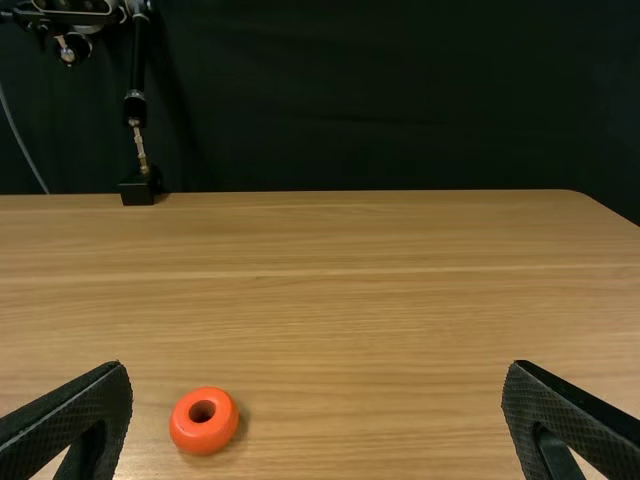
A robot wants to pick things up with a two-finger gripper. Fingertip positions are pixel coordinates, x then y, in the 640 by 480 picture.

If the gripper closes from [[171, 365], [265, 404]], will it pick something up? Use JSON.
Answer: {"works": false, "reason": "slips"}

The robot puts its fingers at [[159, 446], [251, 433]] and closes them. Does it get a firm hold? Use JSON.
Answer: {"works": true}

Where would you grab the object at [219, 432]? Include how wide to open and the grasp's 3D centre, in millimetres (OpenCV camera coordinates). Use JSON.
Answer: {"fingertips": [[155, 445], [254, 410]], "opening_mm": 65, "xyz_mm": [-71, 124, 256]}

